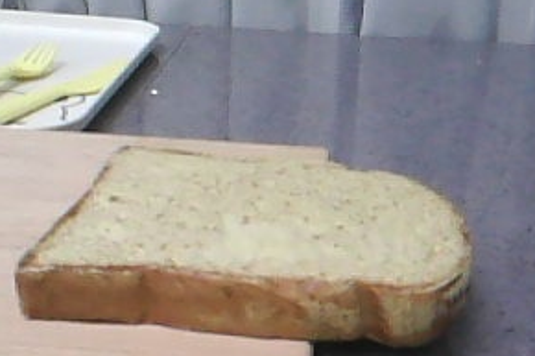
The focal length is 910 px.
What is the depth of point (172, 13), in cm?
76.1
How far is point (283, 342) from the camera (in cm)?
27.9
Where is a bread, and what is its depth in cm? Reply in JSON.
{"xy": [279, 248], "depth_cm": 29.6}
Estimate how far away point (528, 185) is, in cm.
45.7
